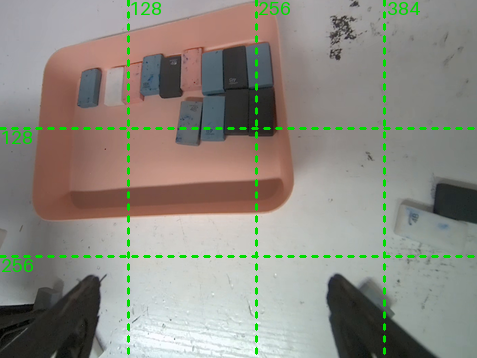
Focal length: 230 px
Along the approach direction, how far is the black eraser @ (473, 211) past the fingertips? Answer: ~8.5 cm
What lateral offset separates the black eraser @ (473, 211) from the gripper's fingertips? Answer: 20.7 cm right
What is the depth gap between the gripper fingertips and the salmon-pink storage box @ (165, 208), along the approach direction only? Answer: ~13.5 cm
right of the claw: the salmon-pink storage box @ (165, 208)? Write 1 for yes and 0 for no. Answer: 0
